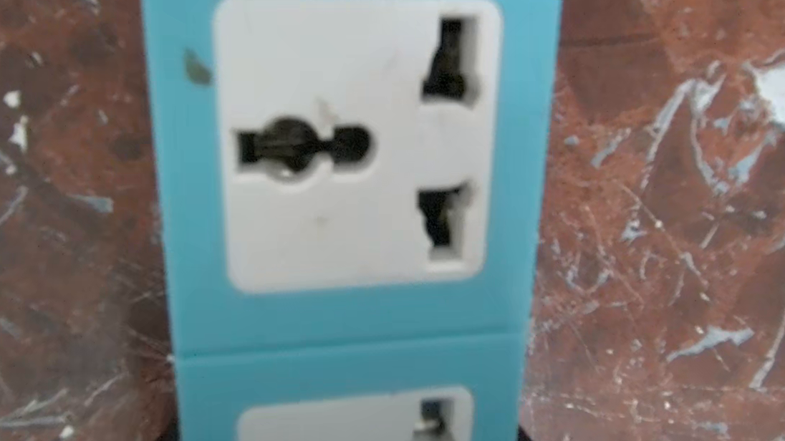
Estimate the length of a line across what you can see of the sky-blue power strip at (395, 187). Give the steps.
Real span ≈ 4.9 cm
Edges: (158, 187), (543, 187)
Span in the image = 543 − 158 = 385 px
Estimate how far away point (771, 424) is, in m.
0.12
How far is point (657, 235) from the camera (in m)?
0.10
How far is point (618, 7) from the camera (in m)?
0.09
